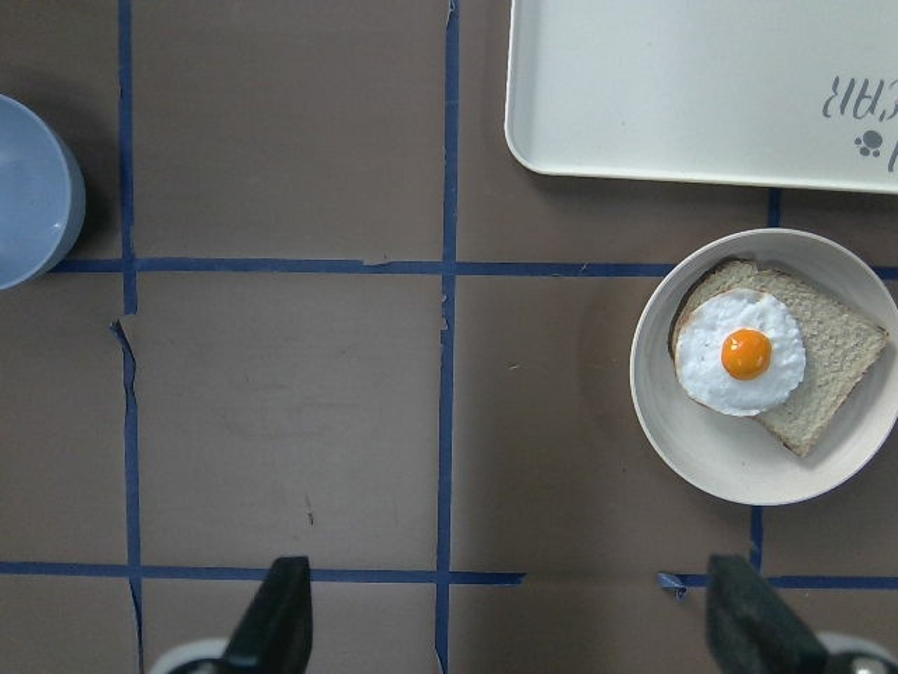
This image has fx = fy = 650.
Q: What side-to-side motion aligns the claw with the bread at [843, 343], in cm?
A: right 26.5
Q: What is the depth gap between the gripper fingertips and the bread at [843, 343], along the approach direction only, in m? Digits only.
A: 0.311
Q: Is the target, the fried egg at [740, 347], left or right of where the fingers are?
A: right
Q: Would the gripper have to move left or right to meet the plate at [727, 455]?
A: right
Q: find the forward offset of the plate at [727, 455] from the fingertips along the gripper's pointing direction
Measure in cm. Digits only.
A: 32.5
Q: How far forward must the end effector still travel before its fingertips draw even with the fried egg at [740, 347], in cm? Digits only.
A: 29.9
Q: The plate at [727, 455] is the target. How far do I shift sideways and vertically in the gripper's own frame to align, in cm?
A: right 19.2; down 6.7
